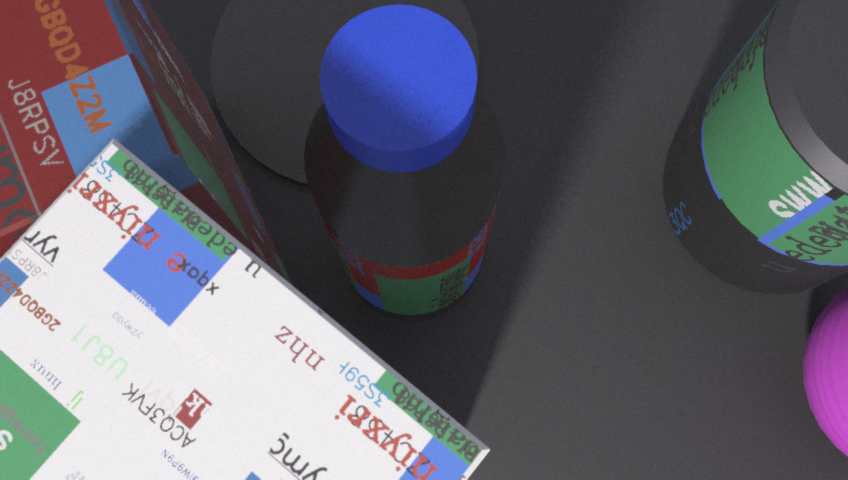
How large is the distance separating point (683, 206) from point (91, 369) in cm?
22.4

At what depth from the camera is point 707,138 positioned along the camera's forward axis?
274 millimetres

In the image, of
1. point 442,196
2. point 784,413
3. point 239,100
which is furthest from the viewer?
point 239,100

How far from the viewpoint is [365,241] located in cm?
21.5

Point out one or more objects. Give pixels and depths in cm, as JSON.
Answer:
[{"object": "bottle", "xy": [404, 160], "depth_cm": 17.9}]

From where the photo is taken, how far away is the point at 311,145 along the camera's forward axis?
0.21 metres

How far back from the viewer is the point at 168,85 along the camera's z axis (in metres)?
0.20

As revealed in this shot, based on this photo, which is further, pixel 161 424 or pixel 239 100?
pixel 239 100

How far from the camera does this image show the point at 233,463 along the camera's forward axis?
0.404 ft

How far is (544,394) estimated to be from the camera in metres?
0.31

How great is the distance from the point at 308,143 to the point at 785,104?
0.376ft

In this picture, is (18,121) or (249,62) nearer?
(18,121)

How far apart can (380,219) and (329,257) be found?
0.12 m

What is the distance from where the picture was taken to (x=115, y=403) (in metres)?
0.12

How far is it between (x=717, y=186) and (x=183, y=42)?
0.652ft

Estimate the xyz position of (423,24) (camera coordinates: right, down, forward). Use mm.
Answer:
(0, -42, 179)

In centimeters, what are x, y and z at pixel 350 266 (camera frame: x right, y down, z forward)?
(-2.1, 0.7, 26.0)

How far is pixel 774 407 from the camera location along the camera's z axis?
1.026 feet
